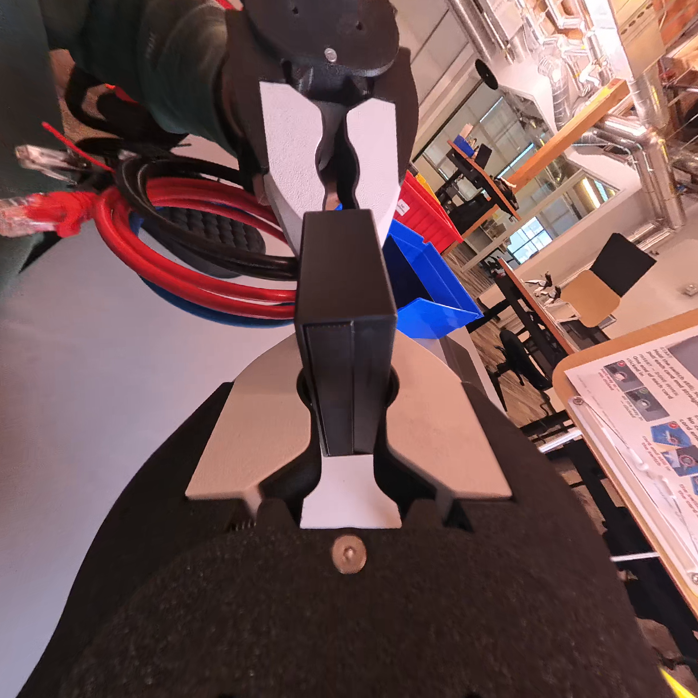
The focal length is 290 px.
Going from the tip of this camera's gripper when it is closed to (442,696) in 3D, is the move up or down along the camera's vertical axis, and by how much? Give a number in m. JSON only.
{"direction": "down", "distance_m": 0.052}

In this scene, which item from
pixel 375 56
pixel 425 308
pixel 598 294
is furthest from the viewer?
pixel 598 294

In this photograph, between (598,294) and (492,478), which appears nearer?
(492,478)

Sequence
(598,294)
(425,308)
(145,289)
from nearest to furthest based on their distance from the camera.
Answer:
(145,289) → (425,308) → (598,294)

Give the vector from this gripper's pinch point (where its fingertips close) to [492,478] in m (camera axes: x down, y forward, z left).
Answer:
(0.037, -0.079, -0.033)

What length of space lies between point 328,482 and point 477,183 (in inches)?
147.29

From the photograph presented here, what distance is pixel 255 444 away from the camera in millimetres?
73

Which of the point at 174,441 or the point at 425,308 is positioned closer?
the point at 174,441

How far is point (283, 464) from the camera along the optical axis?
0.07m

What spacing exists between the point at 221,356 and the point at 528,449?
243mm

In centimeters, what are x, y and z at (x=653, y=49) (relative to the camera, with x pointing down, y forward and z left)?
(-279.8, 273.4, -283.9)

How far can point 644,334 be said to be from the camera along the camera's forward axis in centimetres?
39.9

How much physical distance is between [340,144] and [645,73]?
4.80 meters

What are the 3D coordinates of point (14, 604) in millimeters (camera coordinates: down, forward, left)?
(107, 123, 140)

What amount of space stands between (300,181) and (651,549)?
1838mm

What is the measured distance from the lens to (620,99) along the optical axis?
131.77 inches

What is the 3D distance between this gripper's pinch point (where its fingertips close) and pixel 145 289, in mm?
201

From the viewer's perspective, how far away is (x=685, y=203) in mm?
4007

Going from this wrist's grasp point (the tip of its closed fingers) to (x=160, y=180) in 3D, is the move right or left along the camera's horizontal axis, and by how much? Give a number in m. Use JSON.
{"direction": "left", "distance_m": 0.098}

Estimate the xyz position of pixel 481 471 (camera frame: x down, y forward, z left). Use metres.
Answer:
(0.028, 0.067, -0.030)

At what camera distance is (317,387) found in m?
0.08

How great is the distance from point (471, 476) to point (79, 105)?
1252 millimetres

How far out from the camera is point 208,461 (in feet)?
0.23

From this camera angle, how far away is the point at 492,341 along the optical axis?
14.156 ft

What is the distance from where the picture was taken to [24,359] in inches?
6.65

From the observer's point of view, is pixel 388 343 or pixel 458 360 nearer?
pixel 388 343

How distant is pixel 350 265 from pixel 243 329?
9.46 inches
